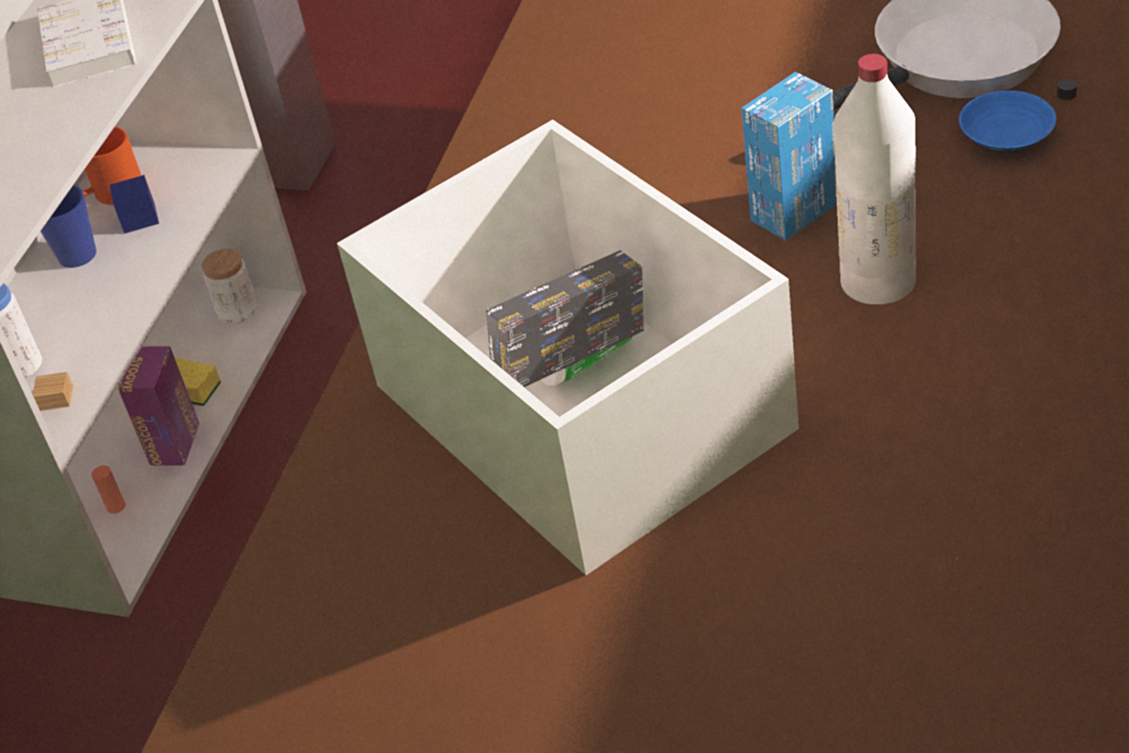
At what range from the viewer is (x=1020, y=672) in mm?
1819

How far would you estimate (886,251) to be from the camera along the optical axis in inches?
84.98

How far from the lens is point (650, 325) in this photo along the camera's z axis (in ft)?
7.33

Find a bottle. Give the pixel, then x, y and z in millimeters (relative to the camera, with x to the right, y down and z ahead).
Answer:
(876, 188), at (344, -208, 2095)

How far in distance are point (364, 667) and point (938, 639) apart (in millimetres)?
576

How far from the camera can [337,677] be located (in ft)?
6.32

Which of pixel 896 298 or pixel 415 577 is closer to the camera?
pixel 415 577

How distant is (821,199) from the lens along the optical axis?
2.33 meters

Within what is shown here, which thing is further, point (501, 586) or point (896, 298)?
point (896, 298)

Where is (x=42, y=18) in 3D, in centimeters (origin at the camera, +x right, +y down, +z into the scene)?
(-78.7, -54.1, 286.3)

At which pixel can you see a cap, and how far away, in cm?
(1066, 89), 243.1 cm

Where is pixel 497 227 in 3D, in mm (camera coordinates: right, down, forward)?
(-78, -173, 2204)

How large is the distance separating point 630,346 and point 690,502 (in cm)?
25.9

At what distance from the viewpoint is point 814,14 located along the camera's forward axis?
265.6 centimetres

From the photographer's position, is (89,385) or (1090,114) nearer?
(1090,114)

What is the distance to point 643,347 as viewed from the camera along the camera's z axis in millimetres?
2211

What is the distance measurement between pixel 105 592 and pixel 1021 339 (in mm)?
1447

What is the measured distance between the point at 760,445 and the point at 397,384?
42.3 centimetres

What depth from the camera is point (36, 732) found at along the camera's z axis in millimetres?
2747
